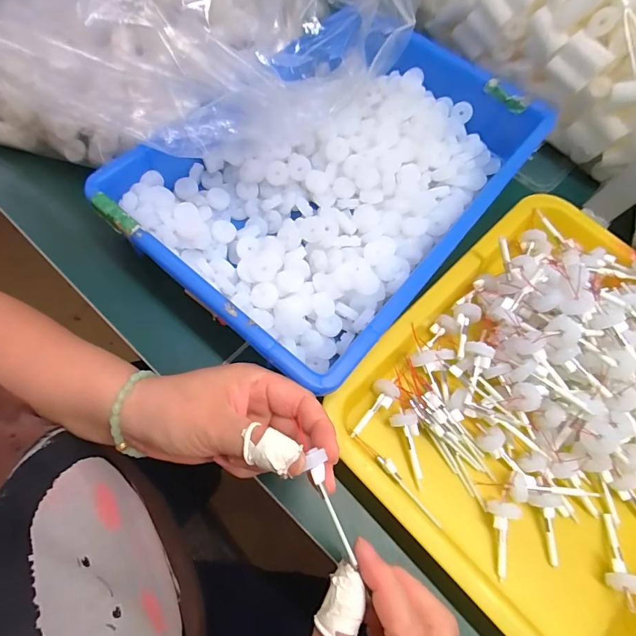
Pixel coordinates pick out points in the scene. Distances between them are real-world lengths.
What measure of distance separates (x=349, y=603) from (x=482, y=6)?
1.707 ft

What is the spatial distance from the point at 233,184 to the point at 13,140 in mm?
211

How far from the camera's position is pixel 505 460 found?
313mm

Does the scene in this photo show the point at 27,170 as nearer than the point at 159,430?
No

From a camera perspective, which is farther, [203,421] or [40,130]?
[40,130]

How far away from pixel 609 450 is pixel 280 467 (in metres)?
0.230

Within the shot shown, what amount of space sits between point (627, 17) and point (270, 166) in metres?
0.320

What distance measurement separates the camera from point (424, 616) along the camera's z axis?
0.204 meters

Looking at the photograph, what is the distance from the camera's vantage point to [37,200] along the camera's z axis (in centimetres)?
34.6

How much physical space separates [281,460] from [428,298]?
19.0 cm

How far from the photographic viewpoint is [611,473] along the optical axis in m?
0.326

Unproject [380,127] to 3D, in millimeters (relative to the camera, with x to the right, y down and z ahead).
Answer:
(54, -175, 373)

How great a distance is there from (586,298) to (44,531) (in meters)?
0.385

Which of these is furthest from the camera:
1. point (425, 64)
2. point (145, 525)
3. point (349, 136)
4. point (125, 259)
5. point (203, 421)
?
point (425, 64)

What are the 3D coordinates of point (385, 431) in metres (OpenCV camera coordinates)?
(0.049, 0.088, 0.311)

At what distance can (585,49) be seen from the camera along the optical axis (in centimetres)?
38.8

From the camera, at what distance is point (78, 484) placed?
0.247 m

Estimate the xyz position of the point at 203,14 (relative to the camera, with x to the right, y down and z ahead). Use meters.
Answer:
(-0.094, -0.241, 0.308)

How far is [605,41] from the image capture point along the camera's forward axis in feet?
1.264

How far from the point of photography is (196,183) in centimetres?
36.5

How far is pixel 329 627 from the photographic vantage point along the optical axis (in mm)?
195

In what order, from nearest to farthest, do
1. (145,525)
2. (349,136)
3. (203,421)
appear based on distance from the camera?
(203,421) < (145,525) < (349,136)

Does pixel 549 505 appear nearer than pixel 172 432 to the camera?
No
